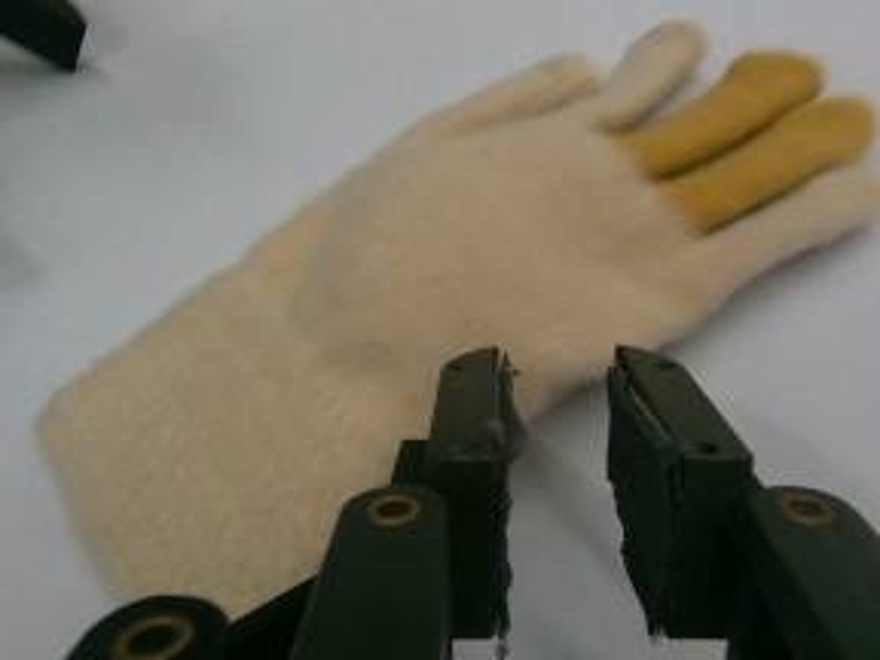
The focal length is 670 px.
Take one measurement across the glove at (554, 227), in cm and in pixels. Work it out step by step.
True size ≈ 20.1 cm
Edges: (79, 530), (814, 63)
Size in pixels = sqrt((814 - 79)^2 + (530 - 63)^2) = 871 px
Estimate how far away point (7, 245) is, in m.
0.181
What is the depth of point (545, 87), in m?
0.168
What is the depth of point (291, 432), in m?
0.125
